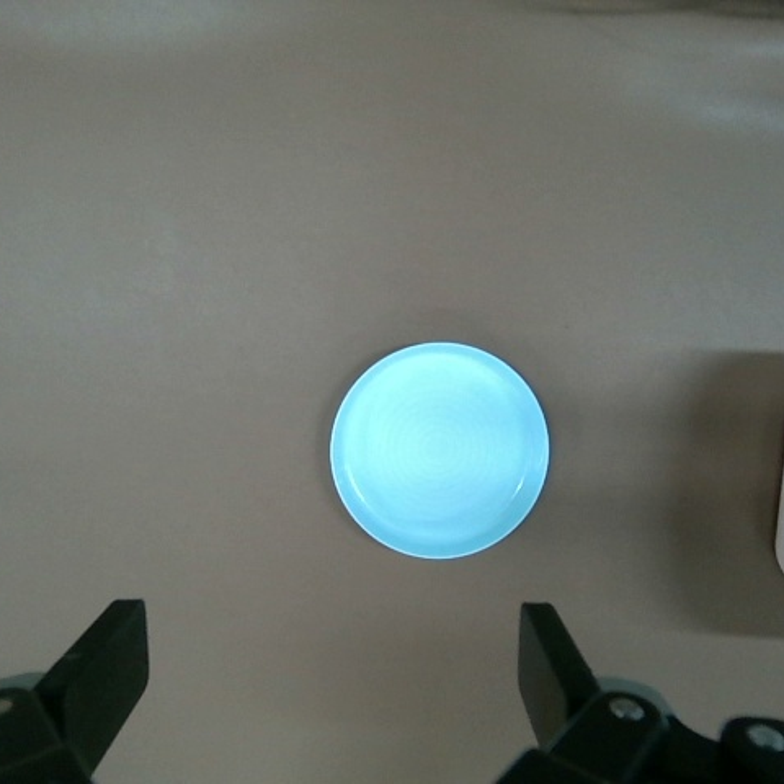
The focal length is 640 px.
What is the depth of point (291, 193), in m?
0.54
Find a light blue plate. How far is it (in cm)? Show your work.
Pixel: (441, 433)
Edge pixels: (330, 450), (547, 450)
Size in pixels = 547 − 330 = 217 px
Actual size ≈ 18.7 cm
Distance = focal length × actual size / size in pixels = 640 × 18.7 / 217 = 55.2 cm
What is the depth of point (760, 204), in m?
0.55
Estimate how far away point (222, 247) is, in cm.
54.3
